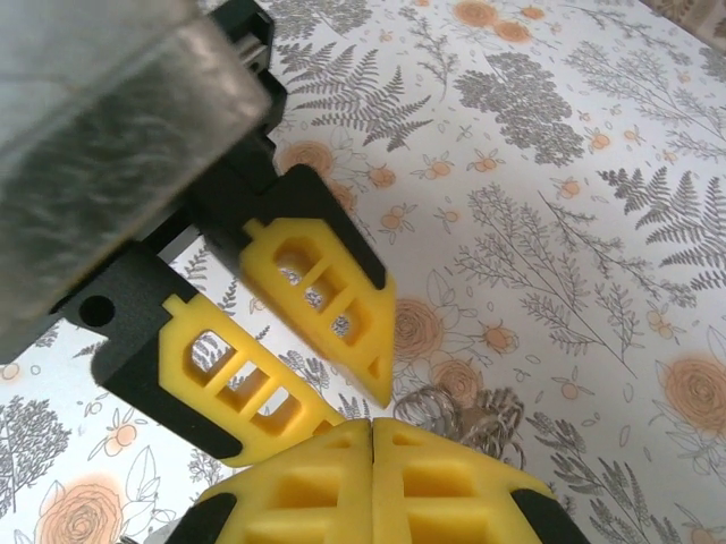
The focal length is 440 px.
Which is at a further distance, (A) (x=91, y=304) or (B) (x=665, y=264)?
(B) (x=665, y=264)

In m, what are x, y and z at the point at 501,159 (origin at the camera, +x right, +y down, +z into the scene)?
(0.102, -0.085, 0.333)

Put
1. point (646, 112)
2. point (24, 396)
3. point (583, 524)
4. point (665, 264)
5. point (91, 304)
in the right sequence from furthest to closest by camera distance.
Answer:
point (646, 112)
point (665, 264)
point (24, 396)
point (583, 524)
point (91, 304)

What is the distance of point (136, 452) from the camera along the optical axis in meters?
0.231

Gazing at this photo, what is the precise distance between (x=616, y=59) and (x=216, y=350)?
0.413 meters

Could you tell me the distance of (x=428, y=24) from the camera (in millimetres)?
409

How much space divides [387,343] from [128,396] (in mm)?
65

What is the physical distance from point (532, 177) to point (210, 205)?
0.927ft

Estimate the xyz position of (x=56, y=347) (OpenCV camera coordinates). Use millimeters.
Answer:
(-182, 45, 257)

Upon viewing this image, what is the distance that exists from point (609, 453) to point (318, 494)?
0.223 m

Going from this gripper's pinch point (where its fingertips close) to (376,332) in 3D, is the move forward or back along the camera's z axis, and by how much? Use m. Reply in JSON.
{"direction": "forward", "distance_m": 0.029}

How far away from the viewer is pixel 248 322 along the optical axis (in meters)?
0.268

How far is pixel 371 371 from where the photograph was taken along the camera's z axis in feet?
0.412

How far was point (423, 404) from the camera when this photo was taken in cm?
24.7

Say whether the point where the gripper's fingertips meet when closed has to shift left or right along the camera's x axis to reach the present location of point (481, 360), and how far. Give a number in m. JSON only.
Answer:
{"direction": "right", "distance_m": 0.066}

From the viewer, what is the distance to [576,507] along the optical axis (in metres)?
0.224

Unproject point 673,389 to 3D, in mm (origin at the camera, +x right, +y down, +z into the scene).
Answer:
(177, 68, 253)

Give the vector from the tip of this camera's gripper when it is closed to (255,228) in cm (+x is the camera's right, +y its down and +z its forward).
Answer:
(-2.7, -4.6, 0.9)

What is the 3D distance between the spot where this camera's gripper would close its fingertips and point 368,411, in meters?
0.157

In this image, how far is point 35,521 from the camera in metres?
0.216

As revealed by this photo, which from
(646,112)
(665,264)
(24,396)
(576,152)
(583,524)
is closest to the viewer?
(583,524)

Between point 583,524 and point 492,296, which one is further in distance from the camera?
point 492,296

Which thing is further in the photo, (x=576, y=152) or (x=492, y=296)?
(x=576, y=152)

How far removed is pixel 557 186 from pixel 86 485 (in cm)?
34.4

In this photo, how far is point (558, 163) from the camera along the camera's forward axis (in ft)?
1.090

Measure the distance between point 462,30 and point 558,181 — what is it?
0.186 meters

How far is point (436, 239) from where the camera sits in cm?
29.8
